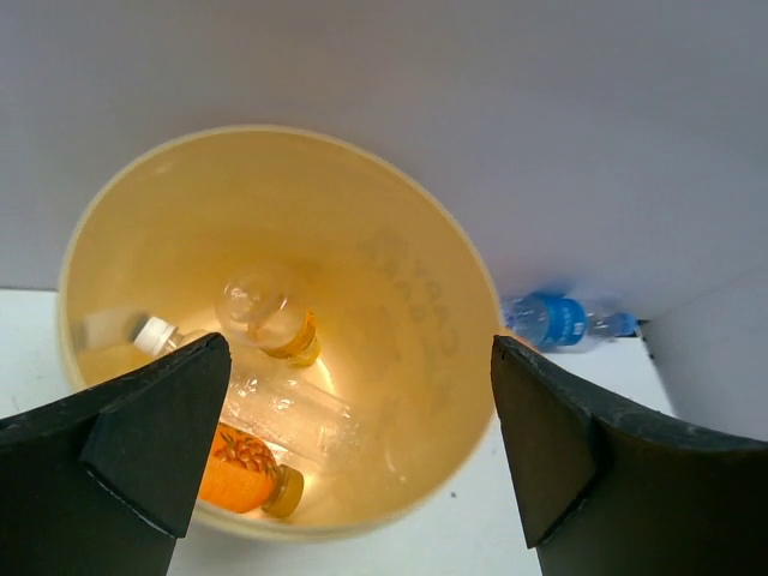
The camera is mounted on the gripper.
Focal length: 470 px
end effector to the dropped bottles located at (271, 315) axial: 16 cm.
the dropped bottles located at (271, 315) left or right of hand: Left.
